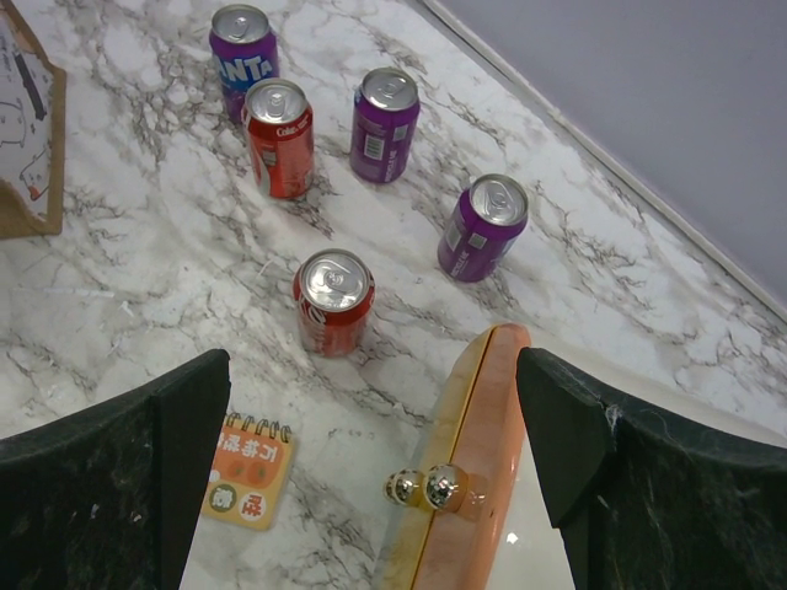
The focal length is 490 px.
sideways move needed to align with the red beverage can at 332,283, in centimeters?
3.9 centimeters left.

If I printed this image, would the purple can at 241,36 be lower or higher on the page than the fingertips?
Higher.

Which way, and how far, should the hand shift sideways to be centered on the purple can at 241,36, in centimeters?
13.4 centimeters left.

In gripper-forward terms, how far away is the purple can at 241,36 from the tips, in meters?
Approx. 0.406 meters.

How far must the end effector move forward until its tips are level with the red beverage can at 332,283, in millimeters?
Approx. 164 millimeters.

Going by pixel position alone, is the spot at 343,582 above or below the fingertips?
Below.

